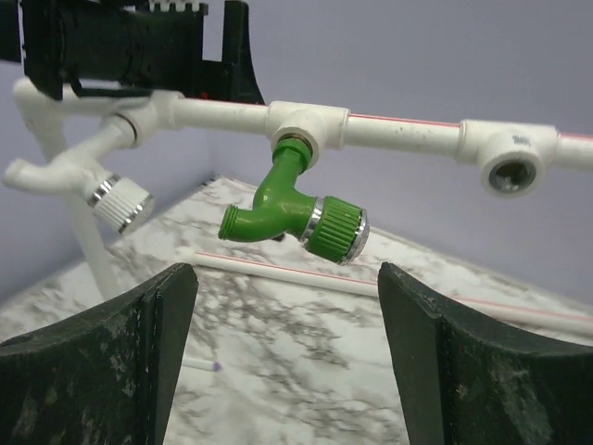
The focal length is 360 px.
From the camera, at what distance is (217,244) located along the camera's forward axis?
763 mm

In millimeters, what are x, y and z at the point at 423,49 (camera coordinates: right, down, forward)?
(199, -281, 576)

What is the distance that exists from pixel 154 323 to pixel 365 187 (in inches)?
28.10

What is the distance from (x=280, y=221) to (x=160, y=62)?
190 millimetres

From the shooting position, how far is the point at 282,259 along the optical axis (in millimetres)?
728

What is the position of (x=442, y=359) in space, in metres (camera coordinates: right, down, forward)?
(0.032, 0.030, 0.081)

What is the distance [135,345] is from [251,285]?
0.581 meters

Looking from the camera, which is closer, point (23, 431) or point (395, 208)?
point (23, 431)

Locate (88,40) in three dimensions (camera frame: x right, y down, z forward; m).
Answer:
(-0.145, -0.127, 0.247)

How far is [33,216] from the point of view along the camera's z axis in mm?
659

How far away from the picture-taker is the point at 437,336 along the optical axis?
84 mm

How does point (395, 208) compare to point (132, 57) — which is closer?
point (132, 57)

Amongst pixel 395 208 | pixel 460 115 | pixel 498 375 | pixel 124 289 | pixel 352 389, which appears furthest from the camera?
pixel 395 208

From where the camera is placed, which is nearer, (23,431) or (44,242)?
(23,431)

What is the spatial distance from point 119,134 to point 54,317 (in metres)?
0.477

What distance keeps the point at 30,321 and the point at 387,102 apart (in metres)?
0.723

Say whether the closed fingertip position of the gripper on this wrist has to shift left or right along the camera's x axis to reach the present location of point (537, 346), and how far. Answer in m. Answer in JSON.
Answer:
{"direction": "right", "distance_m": 0.049}

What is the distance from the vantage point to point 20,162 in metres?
0.226

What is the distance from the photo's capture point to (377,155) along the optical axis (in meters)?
0.734

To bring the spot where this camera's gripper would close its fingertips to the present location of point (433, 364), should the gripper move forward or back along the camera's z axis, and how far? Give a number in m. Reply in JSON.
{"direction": "back", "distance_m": 0.062}

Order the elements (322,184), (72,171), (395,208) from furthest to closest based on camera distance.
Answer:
(322,184)
(395,208)
(72,171)

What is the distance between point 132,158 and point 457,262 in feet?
2.380

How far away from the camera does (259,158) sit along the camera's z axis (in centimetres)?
91.6

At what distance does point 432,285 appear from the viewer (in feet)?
2.219

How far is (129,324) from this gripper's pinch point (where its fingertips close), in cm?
6.8

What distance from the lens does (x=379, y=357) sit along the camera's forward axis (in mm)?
553

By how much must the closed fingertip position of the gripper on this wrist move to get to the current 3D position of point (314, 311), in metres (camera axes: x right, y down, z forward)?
(0.032, 0.129, 0.472)
